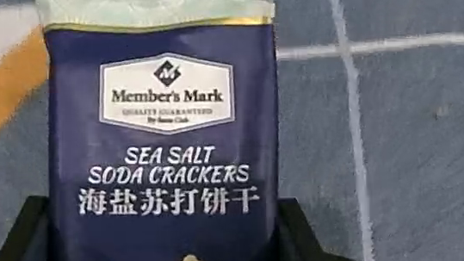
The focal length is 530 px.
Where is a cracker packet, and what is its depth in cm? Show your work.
Pixel: (162, 84)
Edges: (52, 234), (275, 228)
Span in pixels = sqrt((275 - 52)**2 + (234 - 228)**2) = 223 px
Actual span ~ 4.8 cm
Distance from the camera = focal length * actual span / span in pixels = 530 * 4.8 / 223 = 11.4 cm
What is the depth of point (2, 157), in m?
0.153
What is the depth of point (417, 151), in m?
0.151
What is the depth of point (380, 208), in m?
0.145
